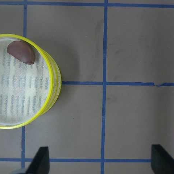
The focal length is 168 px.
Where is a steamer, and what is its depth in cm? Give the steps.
Pixel: (55, 85)
Endpoints: (15, 35), (15, 128)
Size in the image = 128 − 35 = 93 px
Physical size ≈ 22.0 cm
Distance from the camera = focal length × physical size ÷ size in the image = 168 × 22.0 ÷ 93 = 39.7 cm
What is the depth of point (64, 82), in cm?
50.9
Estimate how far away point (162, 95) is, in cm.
51.6
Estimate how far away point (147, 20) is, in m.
0.509
